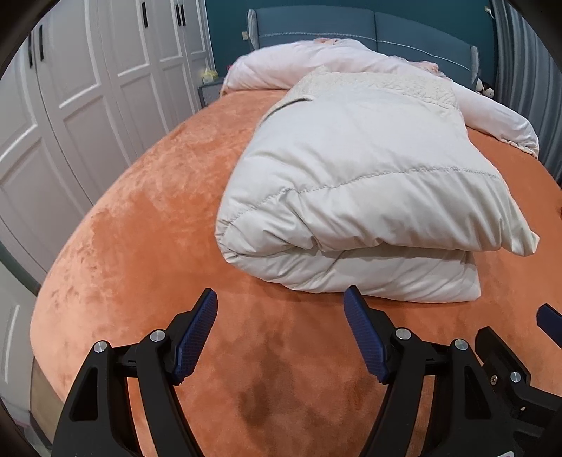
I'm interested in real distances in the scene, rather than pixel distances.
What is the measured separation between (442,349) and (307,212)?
10.0 centimetres

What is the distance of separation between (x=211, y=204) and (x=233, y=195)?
6.04 inches

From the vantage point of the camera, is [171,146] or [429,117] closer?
[429,117]

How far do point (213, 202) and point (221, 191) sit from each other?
0.084ft

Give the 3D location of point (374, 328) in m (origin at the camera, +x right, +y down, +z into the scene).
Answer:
(0.037, 0.038, 0.077)

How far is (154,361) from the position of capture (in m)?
0.055

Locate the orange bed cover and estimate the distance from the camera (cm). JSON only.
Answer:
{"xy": [158, 246], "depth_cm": 22.9}

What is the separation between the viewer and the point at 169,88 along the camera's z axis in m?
1.091

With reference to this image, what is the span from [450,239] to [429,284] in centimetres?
5.4

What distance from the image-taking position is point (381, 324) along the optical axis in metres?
0.079

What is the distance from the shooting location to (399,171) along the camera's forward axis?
0.328ft

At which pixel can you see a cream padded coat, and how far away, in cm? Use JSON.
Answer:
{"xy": [358, 196], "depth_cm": 10.7}

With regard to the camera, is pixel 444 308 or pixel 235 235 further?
pixel 444 308

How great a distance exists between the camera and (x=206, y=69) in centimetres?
143.6

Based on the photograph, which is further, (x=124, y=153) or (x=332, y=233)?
(x=124, y=153)

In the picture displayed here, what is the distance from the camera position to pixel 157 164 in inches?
14.83

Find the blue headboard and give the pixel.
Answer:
(369, 25)

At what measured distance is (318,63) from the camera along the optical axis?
657 millimetres

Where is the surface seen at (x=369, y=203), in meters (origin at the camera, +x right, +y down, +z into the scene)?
(0.044, -0.017, 0.104)

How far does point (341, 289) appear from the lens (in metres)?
0.156
